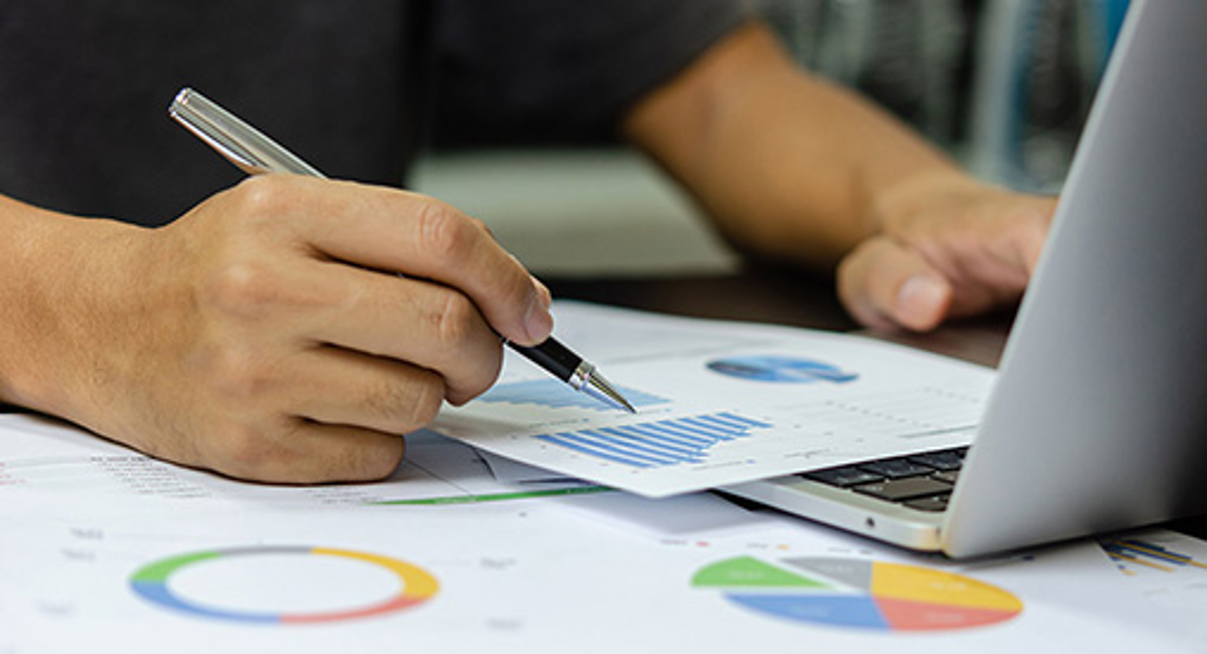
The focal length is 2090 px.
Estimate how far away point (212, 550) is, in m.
0.531
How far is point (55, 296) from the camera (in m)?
0.628
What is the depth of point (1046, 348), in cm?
51.5
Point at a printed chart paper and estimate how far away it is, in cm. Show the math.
Pixel: (718, 403)
Edges: (443, 412), (984, 393)
Span in the image = sqrt((984 - 443)**2 + (412 - 393)**2) = 541 px
Actual span ~ 17.1 cm
Depth = focal length * actual span / span in the image = 2090 * 17.1 / 541 = 66.1 cm
